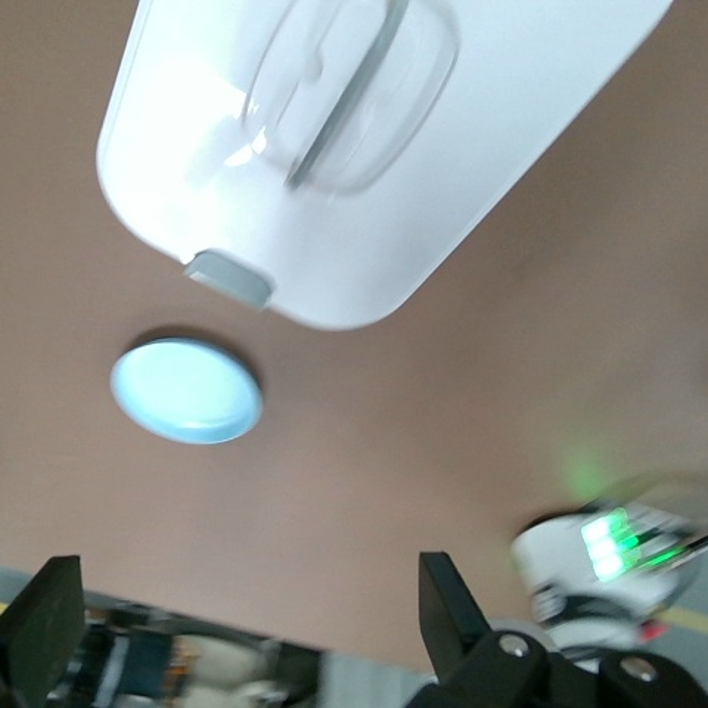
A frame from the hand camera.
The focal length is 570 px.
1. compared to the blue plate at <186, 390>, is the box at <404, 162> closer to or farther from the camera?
closer
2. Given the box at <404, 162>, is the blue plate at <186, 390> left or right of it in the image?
left
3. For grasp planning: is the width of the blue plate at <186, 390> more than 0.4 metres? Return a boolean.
false
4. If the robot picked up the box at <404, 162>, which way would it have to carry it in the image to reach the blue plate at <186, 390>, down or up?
down
